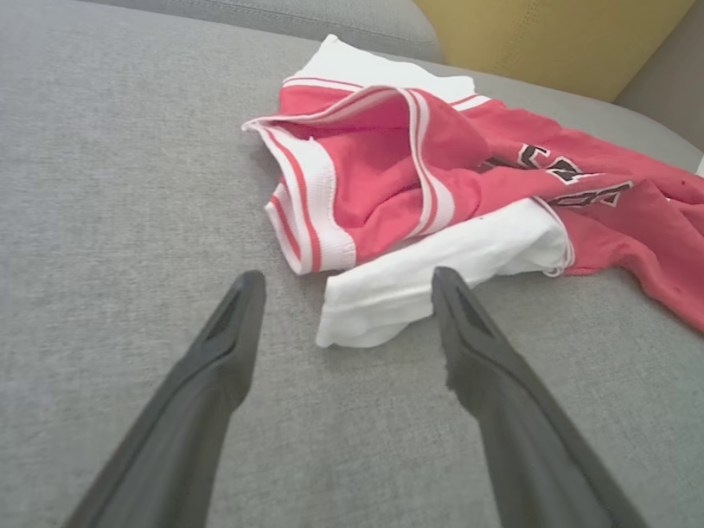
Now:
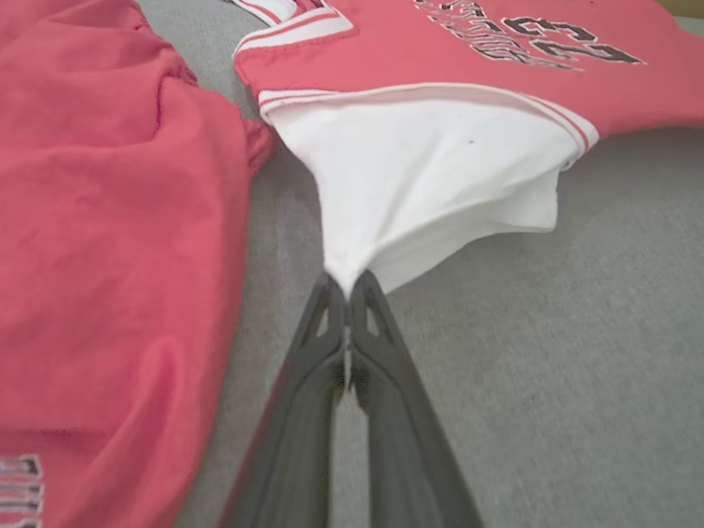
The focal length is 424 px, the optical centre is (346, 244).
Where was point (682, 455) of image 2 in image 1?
[344, 477]
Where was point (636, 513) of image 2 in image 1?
out of view
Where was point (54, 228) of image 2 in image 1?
out of view
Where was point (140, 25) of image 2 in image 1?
out of view
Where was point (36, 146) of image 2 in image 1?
out of view
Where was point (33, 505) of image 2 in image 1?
out of view
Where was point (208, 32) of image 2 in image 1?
out of view
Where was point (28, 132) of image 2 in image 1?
out of view
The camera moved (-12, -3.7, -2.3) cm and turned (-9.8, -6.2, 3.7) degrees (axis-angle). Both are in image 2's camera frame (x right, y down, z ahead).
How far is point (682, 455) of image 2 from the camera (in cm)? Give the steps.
In image 1: (344, 477)
Lens distortion: too large to triangulate
Depth ≈ 16.8 cm
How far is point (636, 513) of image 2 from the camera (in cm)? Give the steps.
In image 1: out of view, so can't triangulate
Depth ≈ 15.4 cm
